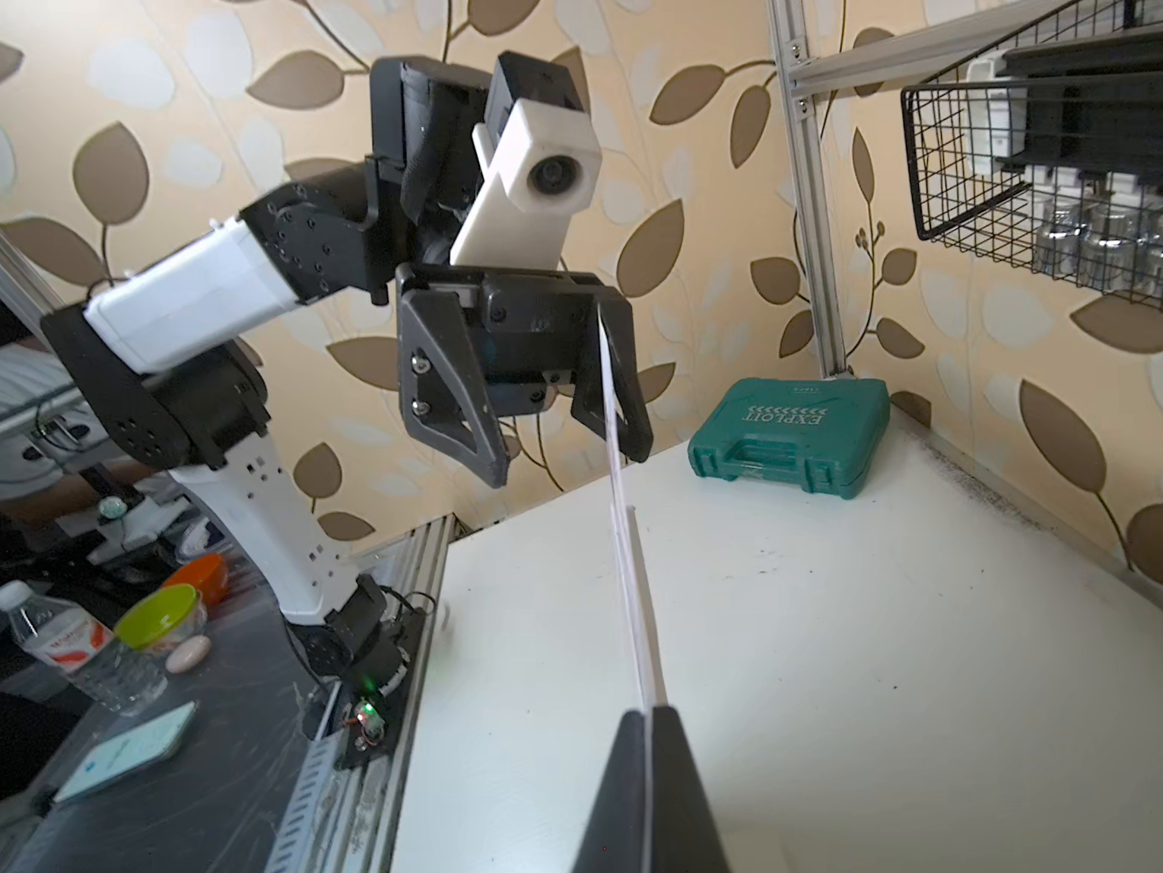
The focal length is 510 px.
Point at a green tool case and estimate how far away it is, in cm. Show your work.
Pixel: (802, 432)
Edges: (710, 416), (878, 441)
Size in pixels = sqrt((878 - 710)**2 + (441 - 416)**2) = 170 px
True size ~ 23.8 cm
Depth = focal length * true size / size in pixels = 510 * 23.8 / 170 = 71.4 cm
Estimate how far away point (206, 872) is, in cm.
53.1
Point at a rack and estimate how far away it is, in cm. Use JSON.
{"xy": [1136, 169], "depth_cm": 19.6}
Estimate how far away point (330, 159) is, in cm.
69.1
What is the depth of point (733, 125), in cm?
76.4
